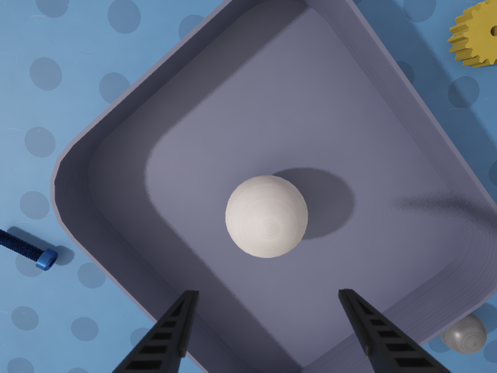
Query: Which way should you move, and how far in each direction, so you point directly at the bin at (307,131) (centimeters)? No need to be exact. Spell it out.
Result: Four centimetres right, six centimetres up.
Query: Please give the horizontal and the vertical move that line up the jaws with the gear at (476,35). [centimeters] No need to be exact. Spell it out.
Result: Seventeen centimetres right, fourteen centimetres up.
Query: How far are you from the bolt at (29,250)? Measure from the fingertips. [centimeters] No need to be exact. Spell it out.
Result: Twenty-six centimetres.
